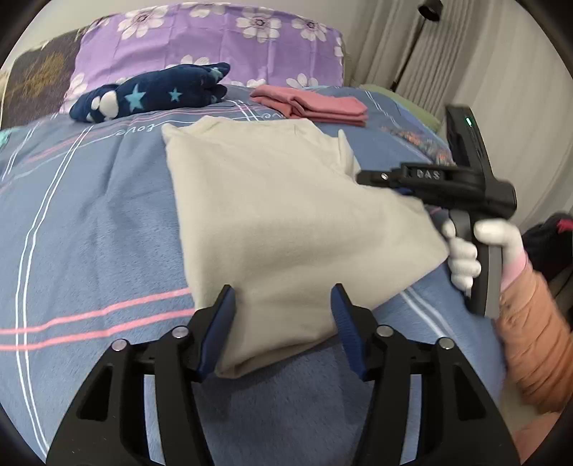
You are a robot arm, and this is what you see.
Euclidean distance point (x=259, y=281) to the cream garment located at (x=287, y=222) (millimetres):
42
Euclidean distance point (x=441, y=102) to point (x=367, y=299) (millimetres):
1249
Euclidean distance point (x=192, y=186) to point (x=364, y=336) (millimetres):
137
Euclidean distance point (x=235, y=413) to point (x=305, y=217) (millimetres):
128
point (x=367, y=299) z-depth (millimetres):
132
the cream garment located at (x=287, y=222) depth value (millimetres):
141
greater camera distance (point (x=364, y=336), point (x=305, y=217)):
point (x=305, y=217)
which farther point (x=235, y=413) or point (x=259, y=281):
point (x=259, y=281)
